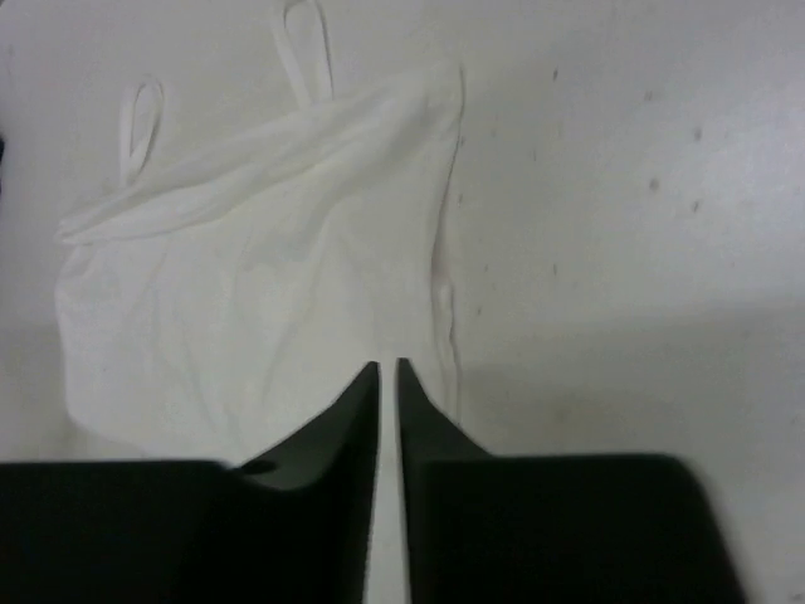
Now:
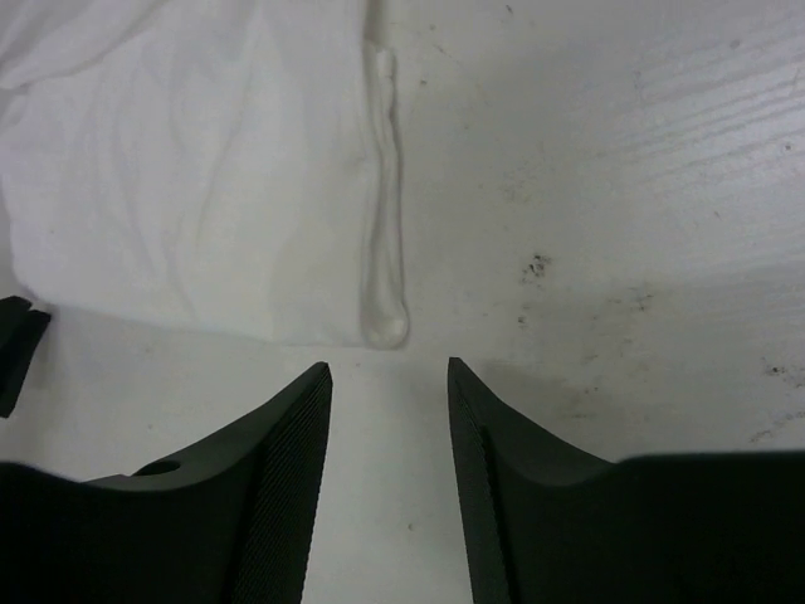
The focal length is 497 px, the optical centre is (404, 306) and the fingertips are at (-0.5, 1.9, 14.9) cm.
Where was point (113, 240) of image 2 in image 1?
[171, 389]
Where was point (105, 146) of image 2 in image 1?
[167, 307]
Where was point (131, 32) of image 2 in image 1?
[199, 219]
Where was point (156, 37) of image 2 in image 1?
[224, 228]
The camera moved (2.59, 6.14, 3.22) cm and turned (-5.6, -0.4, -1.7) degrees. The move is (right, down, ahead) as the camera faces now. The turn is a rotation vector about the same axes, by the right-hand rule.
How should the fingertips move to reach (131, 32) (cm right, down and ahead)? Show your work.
Match in image 1: (199, 219)
Lens distortion: small
Without the rotation = (199, 219) rotated by (5.6, 0.4, 1.7) degrees = (202, 162)
Parallax in y = 162 - 32 = 130 px
Pixels from centre = 162 - 306 = -144 px
Depth = (focal length * move down - pixels from centre * move ahead) / parallax = (497 * 6.14 - (-144) * 3.22) / 130 = (3051.58 - (-463.68)) / 130 = 3515.26 / 130 = 27.0 cm
Right of the camera ≈ -15.1 cm
Down from the camera ≈ -15.2 cm
From the fingertips = (right, down, depth) - fingertips = (-15.1, -15.2, 27.0) - (-0.5, 1.9, 14.9) = (-14.6, -17.1, 12.1) cm
Between the fingers? no
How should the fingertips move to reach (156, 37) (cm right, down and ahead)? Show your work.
Match in image 1: (224, 228)
Lens distortion: small
Without the rotation = (224, 228) rotated by (5.6, 0.4, 1.7) degrees = (227, 172)
Parallax in y = 172 - 37 = 135 px
Pixels from centre = 172 - 306 = -134 px
Depth = (focal length * move down - pixels from centre * move ahead) / parallax = (497 * 6.14 - (-134) * 3.22) / 135 = (3051.58 - (-431.48)) / 135 = 3483.06 / 135 = 25.8 cm
Right of the camera ≈ -13.1 cm
Down from the camera ≈ -14.2 cm
From the fingertips = (right, down, depth) - fingertips = (-13.1, -14.2, 25.8) - (-0.5, 1.9, 14.9) = (-12.6, -16.1, 10.9) cm
Between the fingers? no
